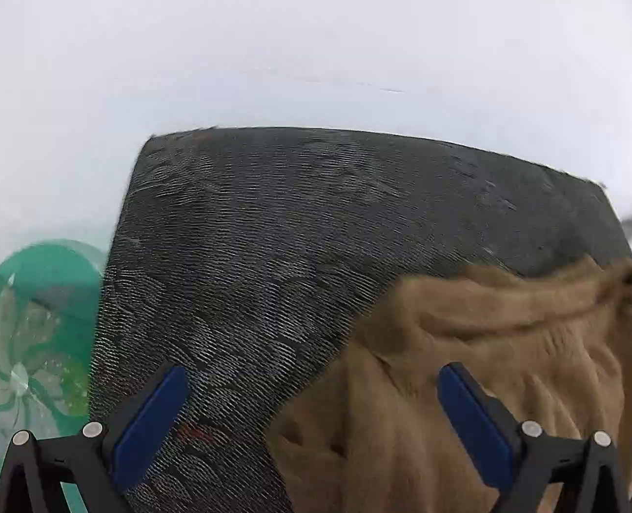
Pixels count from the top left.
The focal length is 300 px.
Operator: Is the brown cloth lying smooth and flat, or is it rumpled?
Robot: The brown cloth is rumpled.
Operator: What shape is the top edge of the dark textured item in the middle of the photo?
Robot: gently curved
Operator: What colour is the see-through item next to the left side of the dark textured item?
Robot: Green
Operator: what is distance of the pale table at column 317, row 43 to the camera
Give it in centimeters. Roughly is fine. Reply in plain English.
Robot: Approximately 21 cm.
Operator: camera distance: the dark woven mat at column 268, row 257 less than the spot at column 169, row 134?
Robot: yes
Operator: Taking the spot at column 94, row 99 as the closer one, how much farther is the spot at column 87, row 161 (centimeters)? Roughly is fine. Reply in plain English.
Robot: Estimated 6 cm.
